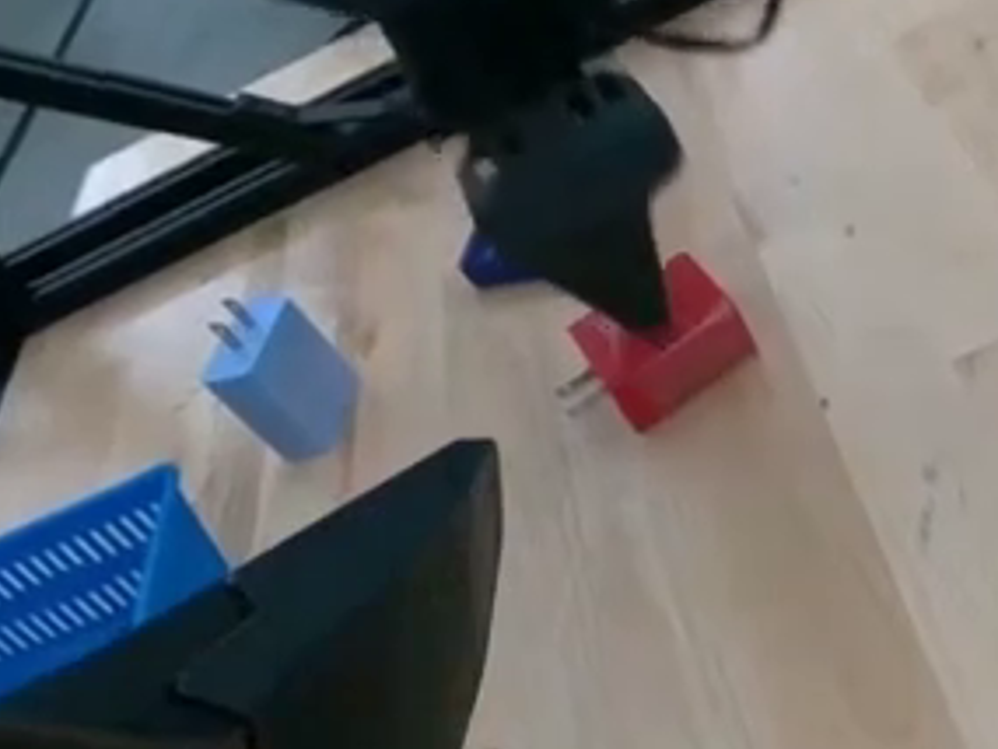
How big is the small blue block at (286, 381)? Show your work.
Real span ≈ 6.7 cm
Edge pixels: (229, 323), (340, 435)
Apparent span = sqrt((340 - 229)^2 + (435 - 323)^2) = 158 px
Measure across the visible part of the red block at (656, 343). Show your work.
Real span ≈ 5.6 cm
Edge pixels: (600, 384), (725, 294)
Apparent span = sqrt((725 - 600)^2 + (384 - 294)^2) = 154 px
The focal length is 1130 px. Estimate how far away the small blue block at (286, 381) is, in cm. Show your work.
Distance from the camera = focal length * real span / apparent span = 1130 * 6.7 / 158 = 47.9 cm
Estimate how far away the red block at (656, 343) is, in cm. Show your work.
Distance from the camera = focal length * real span / apparent span = 1130 * 5.6 / 154 = 41.1 cm
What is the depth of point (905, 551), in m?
0.345
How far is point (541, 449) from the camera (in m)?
0.437
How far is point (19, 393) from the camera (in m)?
0.631
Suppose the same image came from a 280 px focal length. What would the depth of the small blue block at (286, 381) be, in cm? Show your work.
Distance from the camera = focal length * real span / apparent span = 280 * 6.7 / 158 = 11.9 cm
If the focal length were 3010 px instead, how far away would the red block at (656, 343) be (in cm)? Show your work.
Distance from the camera = focal length * real span / apparent span = 3010 * 5.6 / 154 = 109.5 cm
